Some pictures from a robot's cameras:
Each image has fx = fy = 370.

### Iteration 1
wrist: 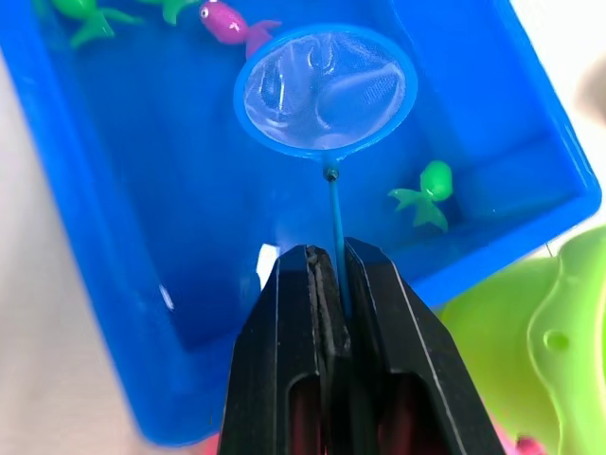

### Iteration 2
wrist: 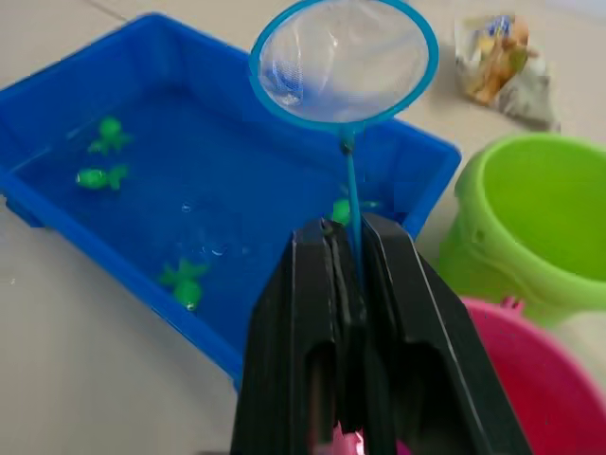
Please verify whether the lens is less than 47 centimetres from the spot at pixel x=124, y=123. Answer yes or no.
Yes.
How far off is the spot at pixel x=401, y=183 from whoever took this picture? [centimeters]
27.3 centimetres.
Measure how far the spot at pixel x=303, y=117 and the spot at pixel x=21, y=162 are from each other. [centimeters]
26.4 centimetres.
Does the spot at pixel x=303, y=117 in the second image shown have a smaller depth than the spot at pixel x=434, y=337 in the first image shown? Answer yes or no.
No.
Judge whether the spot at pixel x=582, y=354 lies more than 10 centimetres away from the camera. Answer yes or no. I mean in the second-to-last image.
Yes.
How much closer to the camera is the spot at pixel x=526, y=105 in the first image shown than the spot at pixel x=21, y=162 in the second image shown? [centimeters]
12.4 centimetres.
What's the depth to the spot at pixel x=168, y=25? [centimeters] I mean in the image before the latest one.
18.0 centimetres.
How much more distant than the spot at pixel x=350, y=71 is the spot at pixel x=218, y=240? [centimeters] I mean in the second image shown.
10.1 centimetres.
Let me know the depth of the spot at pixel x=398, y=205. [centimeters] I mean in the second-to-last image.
19.8 centimetres.
